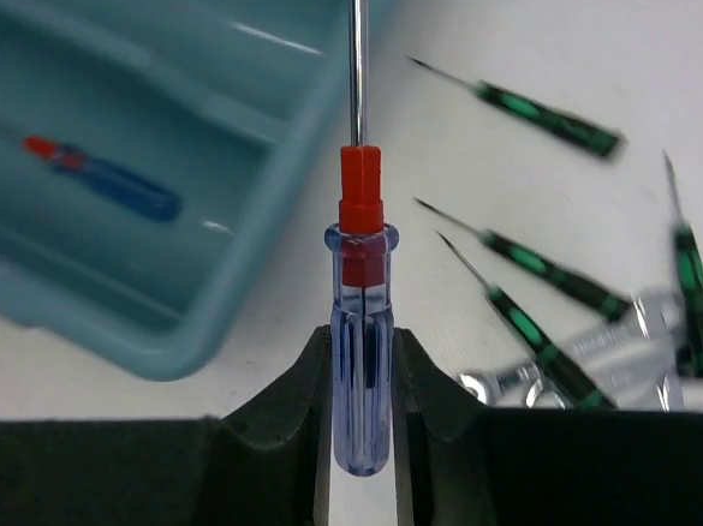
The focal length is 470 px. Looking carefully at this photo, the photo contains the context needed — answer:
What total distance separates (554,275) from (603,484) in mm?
277

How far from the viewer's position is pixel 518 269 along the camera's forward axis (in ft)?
0.97

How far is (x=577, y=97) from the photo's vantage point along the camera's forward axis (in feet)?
1.02

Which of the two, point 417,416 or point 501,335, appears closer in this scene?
point 417,416

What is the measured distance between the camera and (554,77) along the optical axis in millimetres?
312

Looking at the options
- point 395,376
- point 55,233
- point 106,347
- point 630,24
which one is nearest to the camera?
point 395,376

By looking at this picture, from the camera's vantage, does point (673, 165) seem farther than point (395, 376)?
Yes

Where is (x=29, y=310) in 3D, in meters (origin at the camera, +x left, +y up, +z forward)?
(0.141, -0.021, 0.209)

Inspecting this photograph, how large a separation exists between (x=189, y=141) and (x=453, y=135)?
0.17 meters

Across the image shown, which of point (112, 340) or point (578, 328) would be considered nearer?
point (112, 340)

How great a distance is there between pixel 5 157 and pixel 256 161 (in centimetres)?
16.7

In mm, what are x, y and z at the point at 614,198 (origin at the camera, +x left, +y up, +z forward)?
(-172, 42, 301)

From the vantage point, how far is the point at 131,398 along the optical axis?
29.5cm

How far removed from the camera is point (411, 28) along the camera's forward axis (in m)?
0.32

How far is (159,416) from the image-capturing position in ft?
0.96

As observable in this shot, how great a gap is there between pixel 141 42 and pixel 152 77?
0.277 feet

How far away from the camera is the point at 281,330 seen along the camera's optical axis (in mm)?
297

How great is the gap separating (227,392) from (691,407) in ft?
0.94

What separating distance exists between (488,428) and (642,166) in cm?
33.3

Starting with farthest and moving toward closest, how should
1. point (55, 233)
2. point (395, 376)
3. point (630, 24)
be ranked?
point (630, 24) > point (55, 233) > point (395, 376)

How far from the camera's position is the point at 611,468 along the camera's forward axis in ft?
0.10

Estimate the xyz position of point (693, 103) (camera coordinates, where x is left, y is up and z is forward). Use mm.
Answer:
(-231, 107, 307)

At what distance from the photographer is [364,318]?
0.404 feet
